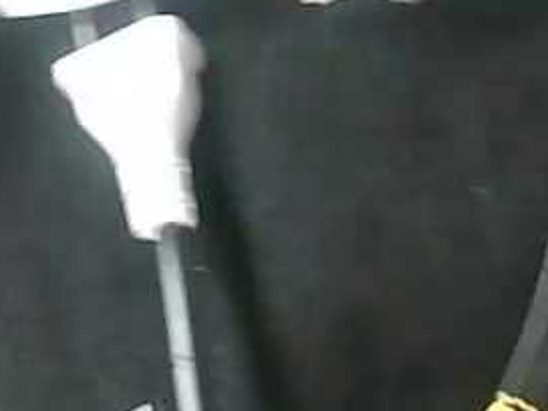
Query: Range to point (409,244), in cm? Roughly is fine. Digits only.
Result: 16
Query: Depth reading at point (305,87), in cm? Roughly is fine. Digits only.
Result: 17
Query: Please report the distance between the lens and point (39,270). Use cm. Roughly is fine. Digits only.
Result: 18
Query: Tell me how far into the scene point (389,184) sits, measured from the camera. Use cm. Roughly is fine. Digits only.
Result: 16
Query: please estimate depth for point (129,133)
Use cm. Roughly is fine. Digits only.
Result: 16
